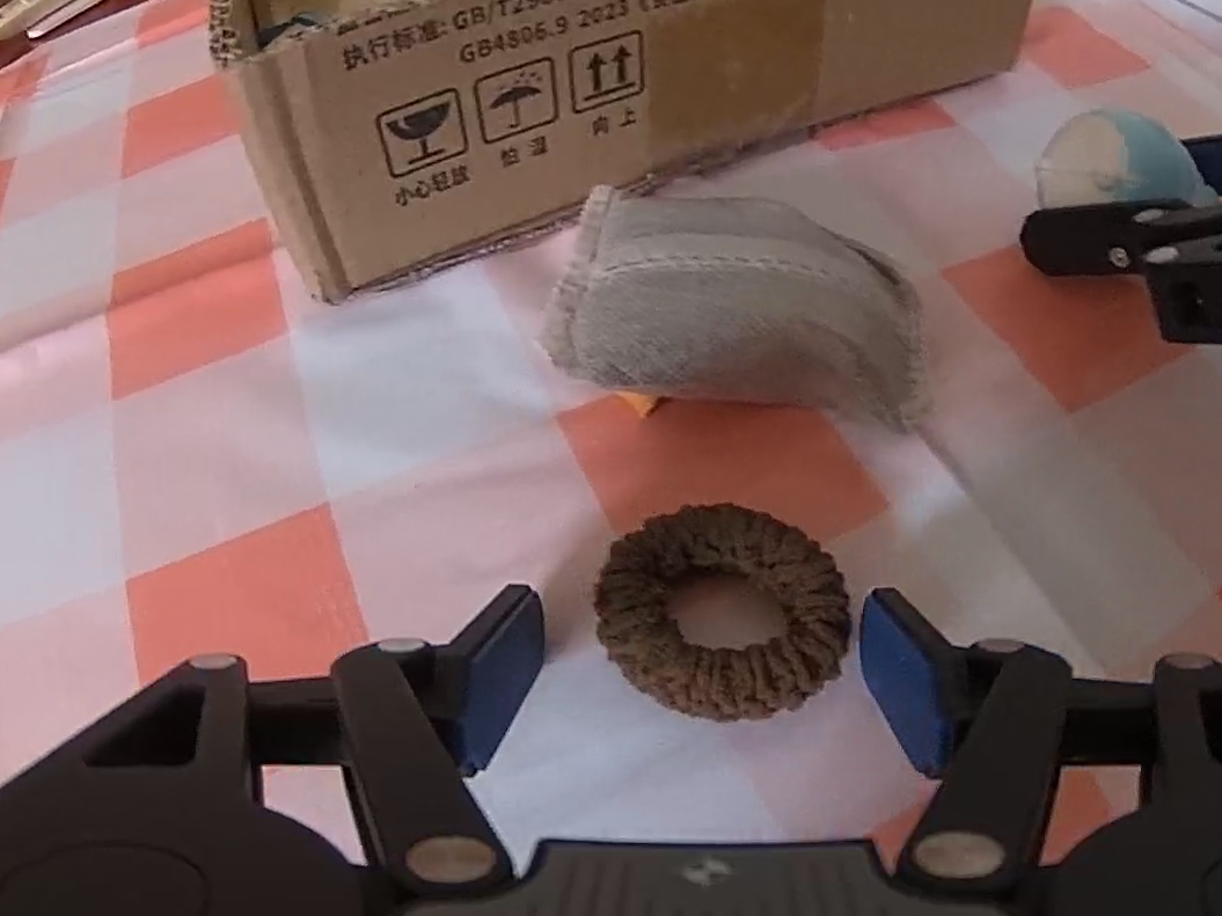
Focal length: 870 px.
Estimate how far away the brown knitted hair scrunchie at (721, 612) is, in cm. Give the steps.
True span ≈ 3.9 cm
Edge pixels: (717, 505), (727, 719)
Span in the image = √((727 − 717)² + (719 − 505)²) = 214 px
Depth = focal length × true span ÷ span in the image = 870 × 3.9 ÷ 214 = 15.9 cm
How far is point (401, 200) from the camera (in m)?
0.20
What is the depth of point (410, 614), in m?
0.17
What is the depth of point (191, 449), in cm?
18.6
